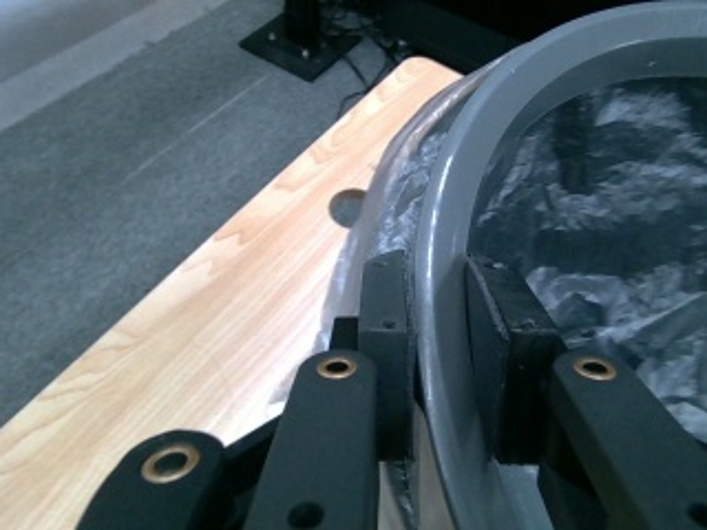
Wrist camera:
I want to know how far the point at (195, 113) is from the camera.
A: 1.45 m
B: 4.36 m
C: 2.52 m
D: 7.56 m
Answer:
A
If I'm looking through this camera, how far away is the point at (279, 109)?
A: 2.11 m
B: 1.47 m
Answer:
B
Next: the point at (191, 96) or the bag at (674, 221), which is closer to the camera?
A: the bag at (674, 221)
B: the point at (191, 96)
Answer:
A
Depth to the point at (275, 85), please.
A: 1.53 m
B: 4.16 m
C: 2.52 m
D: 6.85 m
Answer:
A
